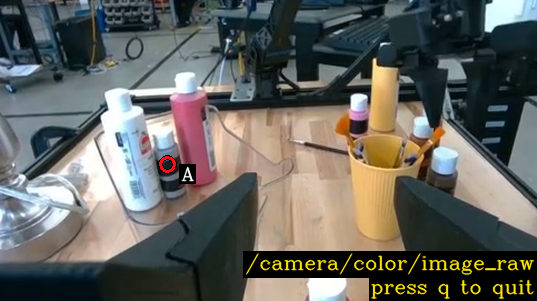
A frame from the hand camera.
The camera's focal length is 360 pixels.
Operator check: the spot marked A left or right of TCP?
left
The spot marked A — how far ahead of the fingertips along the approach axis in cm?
36.0 cm
